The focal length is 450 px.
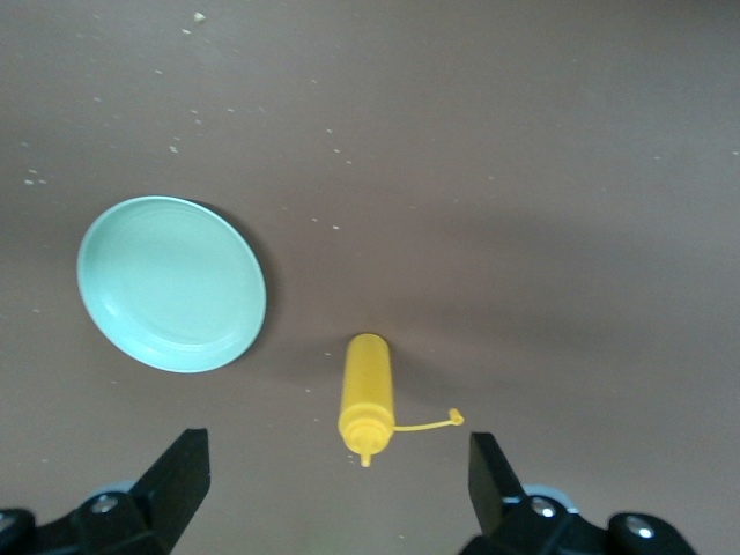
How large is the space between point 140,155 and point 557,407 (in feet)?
1.77

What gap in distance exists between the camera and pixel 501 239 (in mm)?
465

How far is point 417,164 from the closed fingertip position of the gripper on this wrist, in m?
0.33

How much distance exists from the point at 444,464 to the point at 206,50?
533 mm

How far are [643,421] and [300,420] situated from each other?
1.362ft

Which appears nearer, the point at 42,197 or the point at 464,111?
the point at 464,111

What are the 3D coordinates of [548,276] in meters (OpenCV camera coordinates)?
(0.187, -0.003, 0.476)

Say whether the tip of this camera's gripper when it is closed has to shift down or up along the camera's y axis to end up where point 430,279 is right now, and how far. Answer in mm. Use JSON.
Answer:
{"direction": "up", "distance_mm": 60}

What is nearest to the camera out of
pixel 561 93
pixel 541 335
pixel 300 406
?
pixel 561 93

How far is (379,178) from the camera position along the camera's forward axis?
1.473ft

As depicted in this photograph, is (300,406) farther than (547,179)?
Yes

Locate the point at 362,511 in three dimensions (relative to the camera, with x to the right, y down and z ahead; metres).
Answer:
(-0.014, 0.312, 0.597)

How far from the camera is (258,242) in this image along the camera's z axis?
477 mm

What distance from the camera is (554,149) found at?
433 mm

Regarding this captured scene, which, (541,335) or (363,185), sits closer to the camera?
(363,185)

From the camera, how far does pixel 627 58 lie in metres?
0.41

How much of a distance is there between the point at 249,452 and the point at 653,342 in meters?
0.50

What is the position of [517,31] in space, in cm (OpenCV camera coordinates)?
(13.0, -22.4, 40.1)

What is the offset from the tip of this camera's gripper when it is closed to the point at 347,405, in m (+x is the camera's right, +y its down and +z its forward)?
(-0.012, 0.050, 0.228)

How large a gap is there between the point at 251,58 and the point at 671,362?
1.809 ft

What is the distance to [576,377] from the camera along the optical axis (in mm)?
514

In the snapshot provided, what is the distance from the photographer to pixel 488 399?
52.8cm

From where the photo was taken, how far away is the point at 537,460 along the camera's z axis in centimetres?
55.7

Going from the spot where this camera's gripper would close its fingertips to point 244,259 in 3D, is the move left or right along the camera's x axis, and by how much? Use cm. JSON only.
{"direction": "left", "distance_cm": 12.5}

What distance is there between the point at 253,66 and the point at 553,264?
1.174 feet

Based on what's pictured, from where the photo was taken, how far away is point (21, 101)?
0.44 metres

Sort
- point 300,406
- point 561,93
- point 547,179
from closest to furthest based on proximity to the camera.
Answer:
point 561,93 → point 547,179 → point 300,406
